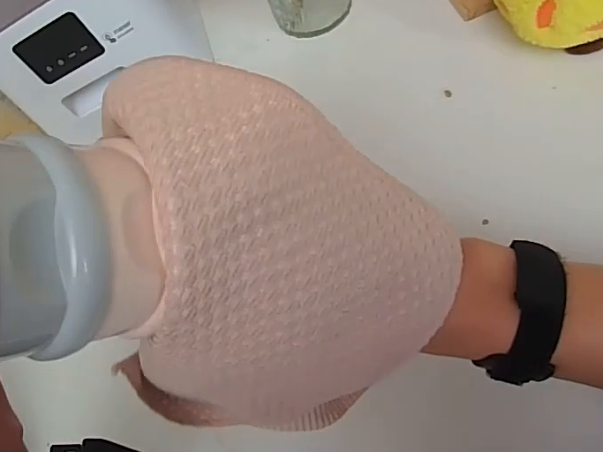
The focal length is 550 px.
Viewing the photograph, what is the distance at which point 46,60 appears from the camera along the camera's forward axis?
0.382 metres

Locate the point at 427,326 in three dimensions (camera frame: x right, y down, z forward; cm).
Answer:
(5.3, 4.3, 22.2)

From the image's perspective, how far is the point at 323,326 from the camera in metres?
0.202

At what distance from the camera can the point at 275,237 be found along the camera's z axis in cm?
18.6

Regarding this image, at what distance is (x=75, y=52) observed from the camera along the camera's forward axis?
386 mm

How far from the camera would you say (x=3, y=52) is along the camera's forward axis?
364 mm

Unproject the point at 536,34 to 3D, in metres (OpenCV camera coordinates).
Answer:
(0.175, -0.134, 0.354)

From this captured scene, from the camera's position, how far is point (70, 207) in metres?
0.145

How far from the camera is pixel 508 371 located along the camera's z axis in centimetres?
24.1

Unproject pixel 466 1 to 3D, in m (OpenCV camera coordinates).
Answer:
(0.144, -0.185, 0.420)

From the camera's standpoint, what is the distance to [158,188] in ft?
0.559

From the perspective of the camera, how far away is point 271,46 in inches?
18.73
